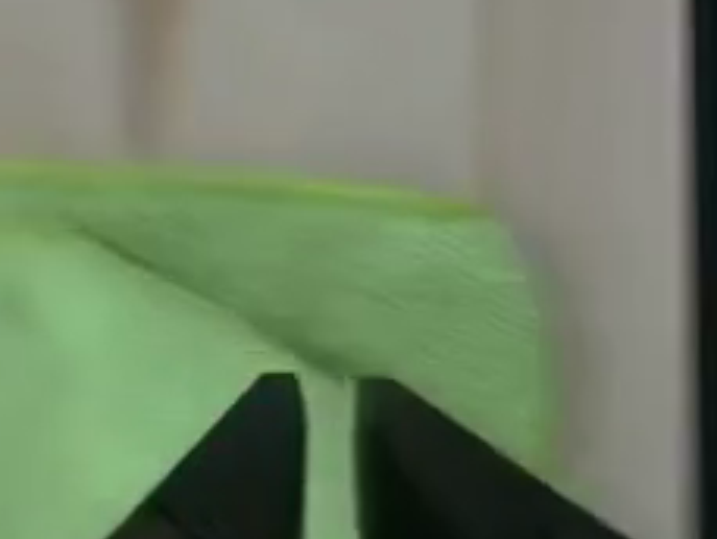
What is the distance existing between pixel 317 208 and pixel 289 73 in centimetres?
2.8

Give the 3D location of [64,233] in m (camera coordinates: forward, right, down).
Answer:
(0.188, -0.056, -0.007)

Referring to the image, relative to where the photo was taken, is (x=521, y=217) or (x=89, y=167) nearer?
(x=89, y=167)

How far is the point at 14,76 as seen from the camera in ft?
0.608

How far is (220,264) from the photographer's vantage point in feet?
0.655

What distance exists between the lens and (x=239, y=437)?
86 mm

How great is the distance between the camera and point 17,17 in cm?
18.6

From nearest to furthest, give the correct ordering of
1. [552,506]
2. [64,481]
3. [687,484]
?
[552,506]
[64,481]
[687,484]

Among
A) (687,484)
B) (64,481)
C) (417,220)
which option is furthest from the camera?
(687,484)

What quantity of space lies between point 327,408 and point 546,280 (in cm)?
5.9

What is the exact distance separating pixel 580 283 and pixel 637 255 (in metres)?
0.016

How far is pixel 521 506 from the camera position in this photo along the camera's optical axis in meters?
0.076

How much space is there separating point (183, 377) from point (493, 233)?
74mm

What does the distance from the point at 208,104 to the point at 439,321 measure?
0.066 metres

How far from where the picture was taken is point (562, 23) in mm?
227

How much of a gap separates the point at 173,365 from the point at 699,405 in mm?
122

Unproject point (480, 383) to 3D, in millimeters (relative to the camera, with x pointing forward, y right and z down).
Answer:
(217, 25, 24)

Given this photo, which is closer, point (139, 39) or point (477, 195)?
point (139, 39)

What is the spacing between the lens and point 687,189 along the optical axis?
23.9 cm

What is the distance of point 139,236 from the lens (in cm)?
19.4

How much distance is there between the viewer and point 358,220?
8.26 inches

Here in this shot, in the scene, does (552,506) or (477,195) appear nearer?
(552,506)

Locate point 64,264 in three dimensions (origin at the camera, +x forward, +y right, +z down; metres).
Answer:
(0.188, -0.056, -0.001)
